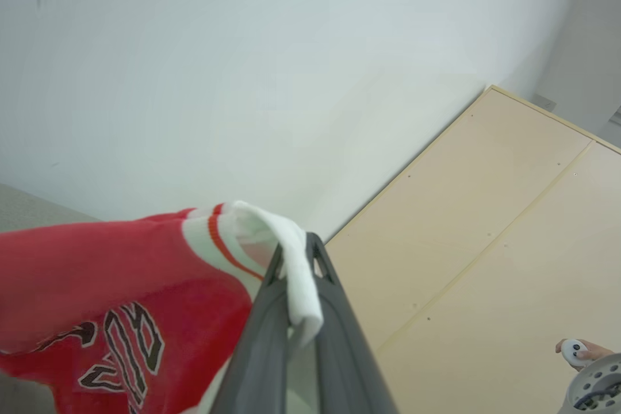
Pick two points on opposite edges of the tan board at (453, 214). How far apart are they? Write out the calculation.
Actual span: about 55.4 cm
Opposite edges: (408, 167), (485, 247)
Apparent span = sqrt((485 - 408)^2 + (247 - 167)^2) = 111 px
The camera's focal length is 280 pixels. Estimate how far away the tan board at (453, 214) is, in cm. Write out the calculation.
Distance = focal length * actual span / apparent span = 280 * 55.4 / 111 = 139.7 cm
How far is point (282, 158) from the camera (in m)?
1.010
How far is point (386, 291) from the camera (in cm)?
135.3
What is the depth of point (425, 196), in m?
1.463
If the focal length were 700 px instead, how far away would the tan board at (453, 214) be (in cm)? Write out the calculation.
Distance = focal length * actual span / apparent span = 700 * 55.4 / 111 = 349.4 cm
